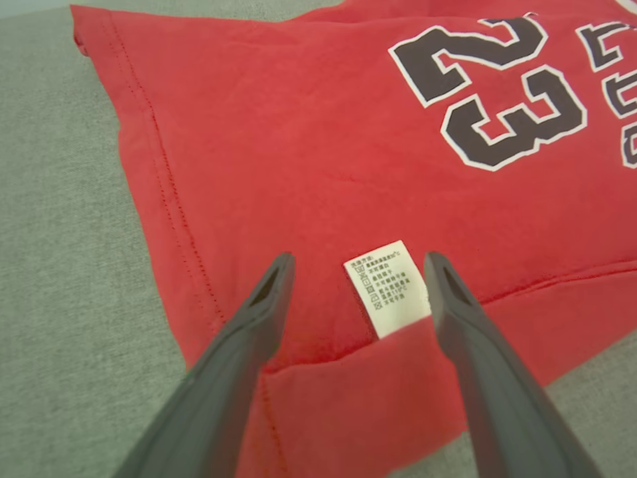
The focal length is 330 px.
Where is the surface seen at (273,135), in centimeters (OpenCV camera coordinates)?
(-2.2, -5.1, 16.6)

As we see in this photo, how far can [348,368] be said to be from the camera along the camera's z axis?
110mm

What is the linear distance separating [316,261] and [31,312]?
11.5 cm

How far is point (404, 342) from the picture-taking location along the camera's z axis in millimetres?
115

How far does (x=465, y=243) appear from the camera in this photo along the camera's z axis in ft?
0.450

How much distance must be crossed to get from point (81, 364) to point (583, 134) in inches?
10.04

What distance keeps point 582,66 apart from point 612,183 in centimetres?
7.3

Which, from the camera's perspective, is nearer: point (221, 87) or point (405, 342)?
point (405, 342)

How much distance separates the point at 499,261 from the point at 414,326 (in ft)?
0.166

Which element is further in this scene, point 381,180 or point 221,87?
point 221,87

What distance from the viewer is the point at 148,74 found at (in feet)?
0.592

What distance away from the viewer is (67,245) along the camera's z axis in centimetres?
14.7

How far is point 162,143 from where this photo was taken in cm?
16.3

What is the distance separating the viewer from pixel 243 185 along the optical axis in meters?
0.154

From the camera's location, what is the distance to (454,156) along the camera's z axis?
0.156 meters

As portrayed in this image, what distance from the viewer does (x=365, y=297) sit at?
0.420 feet

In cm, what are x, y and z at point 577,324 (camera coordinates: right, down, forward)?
(10.7, 3.6, 11.9)

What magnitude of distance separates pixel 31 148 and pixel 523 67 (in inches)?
10.33

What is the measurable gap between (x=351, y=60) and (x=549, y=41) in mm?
113

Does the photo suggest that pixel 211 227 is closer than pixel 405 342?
No

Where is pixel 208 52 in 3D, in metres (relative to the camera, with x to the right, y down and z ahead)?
(-0.060, -0.102, 0.186)
